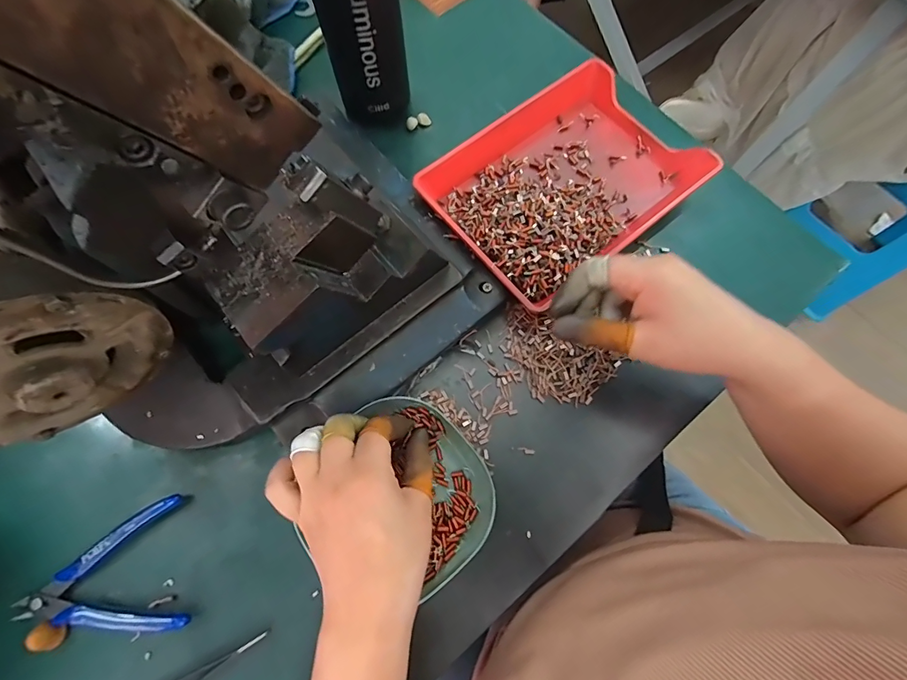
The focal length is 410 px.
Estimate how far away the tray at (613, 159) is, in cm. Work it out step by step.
Edges: (517, 300), (710, 149)
Physical span parallel to the image plane ≈ 23.8 cm
Span in pixels = sqrt((710 - 517)^2 + (300 - 149)^2) = 245 px
Distance = focal length * physical span / span in pixels = 410 * 23.8 / 245 = 39.8 cm
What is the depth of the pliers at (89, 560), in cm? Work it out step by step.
Edges: (11, 619), (190, 619)
Physical span parallel to the image plane ≈ 13.0 cm
Span in pixels = 190 - 11 = 179 px
Distance = focal length * physical span / span in pixels = 410 * 13.0 / 179 = 29.8 cm
